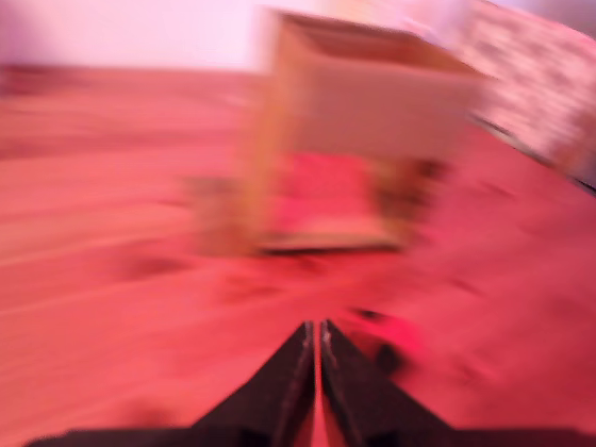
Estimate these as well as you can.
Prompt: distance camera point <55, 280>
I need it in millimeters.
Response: 359

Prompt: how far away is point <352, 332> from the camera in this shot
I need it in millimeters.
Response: 382

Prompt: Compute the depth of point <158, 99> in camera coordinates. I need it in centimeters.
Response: 65.5

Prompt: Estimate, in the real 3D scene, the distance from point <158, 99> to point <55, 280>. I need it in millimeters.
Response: 363

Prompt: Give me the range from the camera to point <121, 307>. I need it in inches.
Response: 13.9

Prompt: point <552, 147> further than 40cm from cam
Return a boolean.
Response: True

